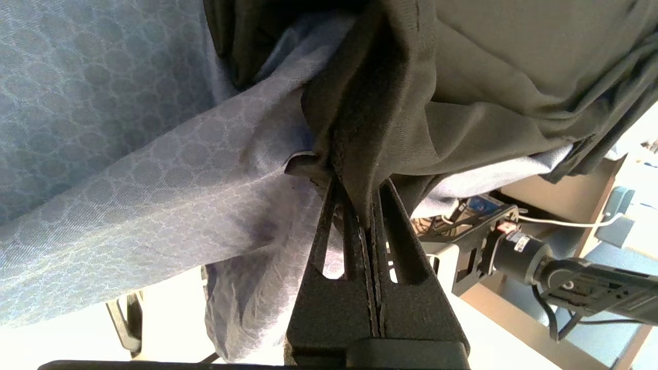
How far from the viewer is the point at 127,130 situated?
118 mm

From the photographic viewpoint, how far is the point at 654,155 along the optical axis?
1068 mm

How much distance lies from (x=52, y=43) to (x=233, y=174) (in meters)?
0.063

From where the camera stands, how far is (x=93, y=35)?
101 mm

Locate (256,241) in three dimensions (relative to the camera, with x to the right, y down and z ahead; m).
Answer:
(-0.036, 0.027, 0.174)

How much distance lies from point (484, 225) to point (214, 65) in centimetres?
55.4

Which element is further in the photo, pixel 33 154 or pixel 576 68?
pixel 576 68

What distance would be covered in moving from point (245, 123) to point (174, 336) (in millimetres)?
586

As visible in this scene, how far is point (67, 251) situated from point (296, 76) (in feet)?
0.326

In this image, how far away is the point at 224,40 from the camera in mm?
112

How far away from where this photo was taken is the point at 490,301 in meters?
1.274

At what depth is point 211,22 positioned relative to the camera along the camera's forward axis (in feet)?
0.361

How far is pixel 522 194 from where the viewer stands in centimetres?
130.9

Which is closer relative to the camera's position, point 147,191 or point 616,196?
point 147,191

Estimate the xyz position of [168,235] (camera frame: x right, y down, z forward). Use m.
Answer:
(-0.067, 0.019, 0.143)

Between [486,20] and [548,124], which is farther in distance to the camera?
[548,124]

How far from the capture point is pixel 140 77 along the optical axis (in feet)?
0.367

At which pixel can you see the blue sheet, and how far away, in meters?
(170, 185), 0.110 meters
